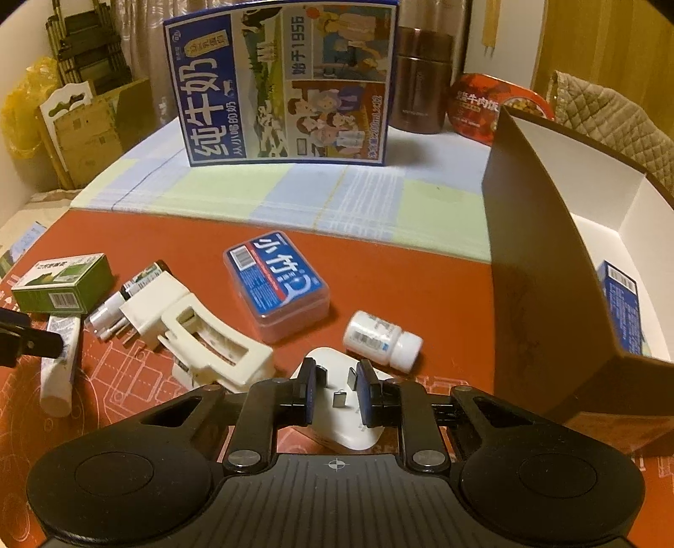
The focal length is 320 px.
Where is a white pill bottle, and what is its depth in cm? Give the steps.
Location: (380, 341)
Opposite edges: (347, 327), (416, 356)
Size in the image = sqrt((416 - 347)**2 + (356 - 327)**2) = 75 px
Physical size ~ 4.7 cm
Distance from the camera = focal length * physical size / size in the image = 320 * 4.7 / 75 = 20.1 cm
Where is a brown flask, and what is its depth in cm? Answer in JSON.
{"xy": [424, 52], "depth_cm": 38.4}
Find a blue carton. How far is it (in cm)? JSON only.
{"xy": [272, 80], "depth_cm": 30.5}
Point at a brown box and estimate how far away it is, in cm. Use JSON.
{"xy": [555, 225], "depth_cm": 14.0}
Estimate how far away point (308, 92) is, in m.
0.317
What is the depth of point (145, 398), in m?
0.180
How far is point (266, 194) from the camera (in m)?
0.342
